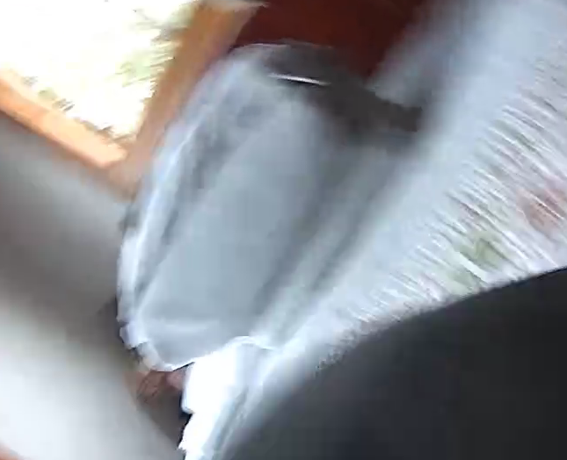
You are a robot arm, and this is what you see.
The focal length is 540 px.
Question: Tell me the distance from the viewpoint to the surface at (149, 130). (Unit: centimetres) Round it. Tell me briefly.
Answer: From where the picture was taken, the surface at (149, 130) is about 225 centimetres away.

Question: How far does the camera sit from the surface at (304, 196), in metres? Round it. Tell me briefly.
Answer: The surface at (304, 196) sits 1.05 metres from the camera.

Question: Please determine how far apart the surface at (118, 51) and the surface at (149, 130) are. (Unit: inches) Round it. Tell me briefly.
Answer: Going straight from the surface at (118, 51) to the surface at (149, 130) covers 16 inches.

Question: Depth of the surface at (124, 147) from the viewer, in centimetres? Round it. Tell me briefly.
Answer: Relative to the camera, the surface at (124, 147) sits at a depth of 238 centimetres.

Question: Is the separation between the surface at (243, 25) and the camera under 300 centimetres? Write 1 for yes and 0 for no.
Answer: 1

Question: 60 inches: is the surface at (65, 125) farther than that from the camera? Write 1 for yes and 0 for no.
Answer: 1

